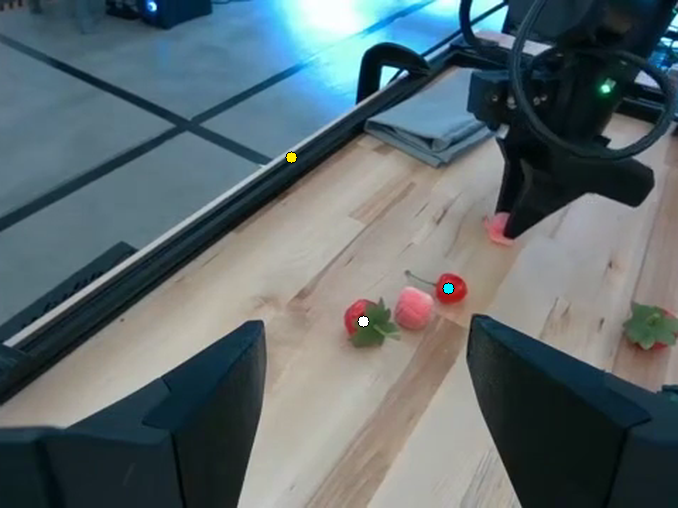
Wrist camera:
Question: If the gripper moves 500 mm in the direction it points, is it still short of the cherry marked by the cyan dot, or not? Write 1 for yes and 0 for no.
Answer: 0

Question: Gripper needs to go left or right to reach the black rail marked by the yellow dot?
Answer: Left

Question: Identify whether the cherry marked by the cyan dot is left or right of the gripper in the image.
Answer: Right

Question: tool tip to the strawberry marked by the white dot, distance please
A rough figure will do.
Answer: Approx. 218 mm

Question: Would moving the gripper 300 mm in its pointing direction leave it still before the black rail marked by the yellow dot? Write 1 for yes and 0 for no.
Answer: 1

